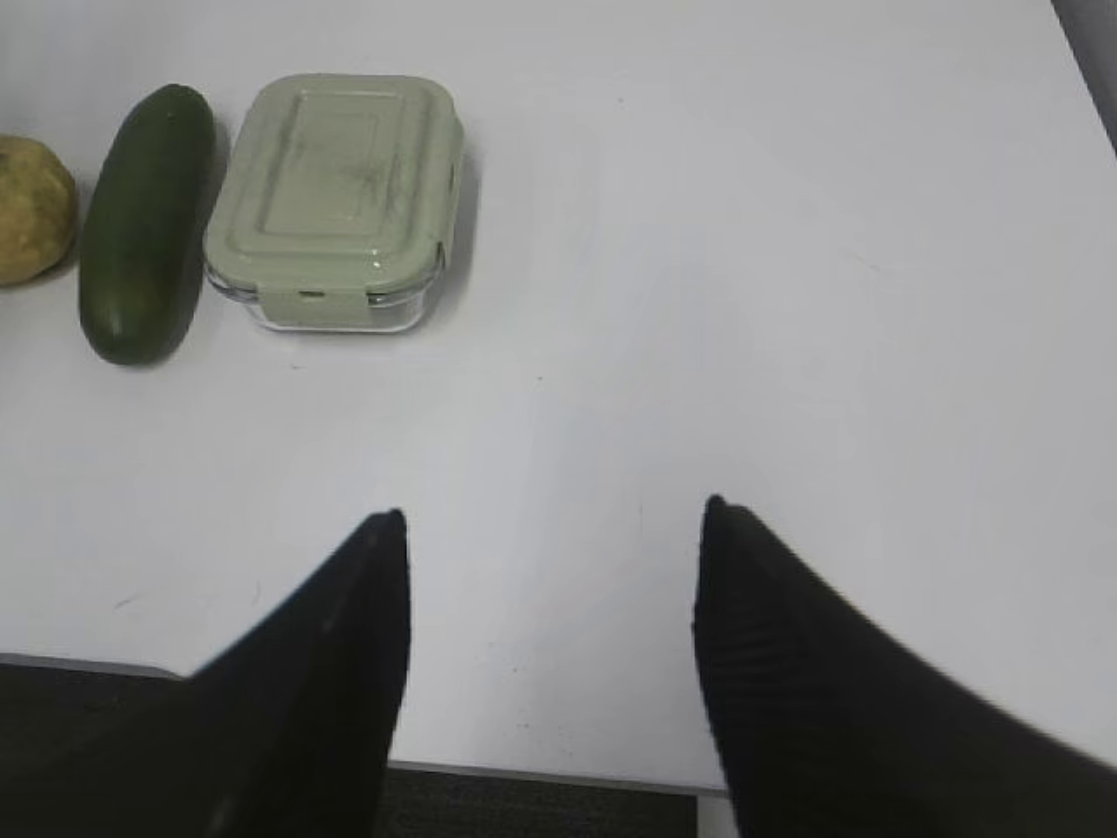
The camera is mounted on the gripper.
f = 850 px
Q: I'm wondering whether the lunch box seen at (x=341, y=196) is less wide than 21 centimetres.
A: yes
